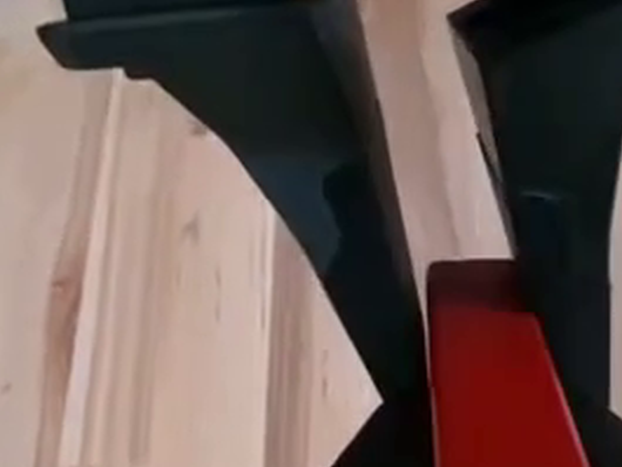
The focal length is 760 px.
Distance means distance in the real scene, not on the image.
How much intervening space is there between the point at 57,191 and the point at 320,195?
0.295m

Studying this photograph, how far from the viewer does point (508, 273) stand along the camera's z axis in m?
0.123

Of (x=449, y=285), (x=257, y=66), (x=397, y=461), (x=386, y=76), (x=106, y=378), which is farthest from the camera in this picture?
(x=386, y=76)

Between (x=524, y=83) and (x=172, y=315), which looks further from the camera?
(x=172, y=315)

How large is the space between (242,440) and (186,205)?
0.113 m

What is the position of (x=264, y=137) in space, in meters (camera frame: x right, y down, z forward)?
(-0.006, -0.013, 0.106)

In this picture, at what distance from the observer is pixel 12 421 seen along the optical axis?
333 millimetres

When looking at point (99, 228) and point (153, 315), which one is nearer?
point (153, 315)

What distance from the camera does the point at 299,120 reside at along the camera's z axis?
10.4cm

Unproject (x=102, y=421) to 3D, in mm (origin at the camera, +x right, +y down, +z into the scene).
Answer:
(-85, 78, 322)

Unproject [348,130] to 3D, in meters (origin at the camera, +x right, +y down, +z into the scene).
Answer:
(0.005, -0.014, 0.105)

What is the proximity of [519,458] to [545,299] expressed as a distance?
4.0cm

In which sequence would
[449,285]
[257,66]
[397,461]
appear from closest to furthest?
[397,461] < [257,66] < [449,285]

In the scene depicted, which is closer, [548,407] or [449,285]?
[548,407]

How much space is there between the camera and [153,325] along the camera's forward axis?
1.102ft

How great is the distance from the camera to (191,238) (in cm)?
35.0

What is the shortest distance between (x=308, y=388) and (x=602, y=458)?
234mm

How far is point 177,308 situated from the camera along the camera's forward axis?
0.336m

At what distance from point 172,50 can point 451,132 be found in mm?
252

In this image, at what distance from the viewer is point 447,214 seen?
1.055 ft

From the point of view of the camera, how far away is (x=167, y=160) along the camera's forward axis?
0.371 meters

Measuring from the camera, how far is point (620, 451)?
0.077 m
